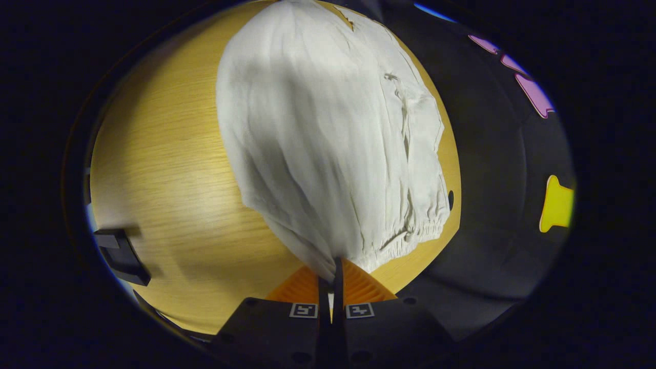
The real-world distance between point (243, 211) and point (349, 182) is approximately 8.9 cm.
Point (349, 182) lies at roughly 13.8 cm from the camera.
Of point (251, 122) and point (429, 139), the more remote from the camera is point (429, 139).
